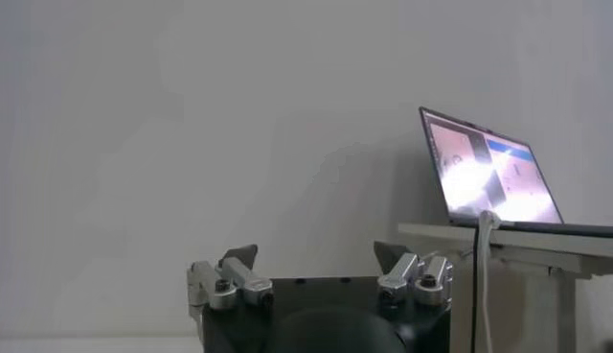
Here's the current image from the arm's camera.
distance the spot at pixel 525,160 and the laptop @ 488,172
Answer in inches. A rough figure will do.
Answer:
7in
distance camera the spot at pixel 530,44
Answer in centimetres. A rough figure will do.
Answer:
89cm
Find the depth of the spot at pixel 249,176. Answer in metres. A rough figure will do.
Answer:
0.58m
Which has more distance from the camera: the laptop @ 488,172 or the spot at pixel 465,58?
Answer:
The spot at pixel 465,58
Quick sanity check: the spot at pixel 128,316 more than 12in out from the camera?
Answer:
Yes
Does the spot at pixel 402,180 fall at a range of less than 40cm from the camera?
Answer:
No
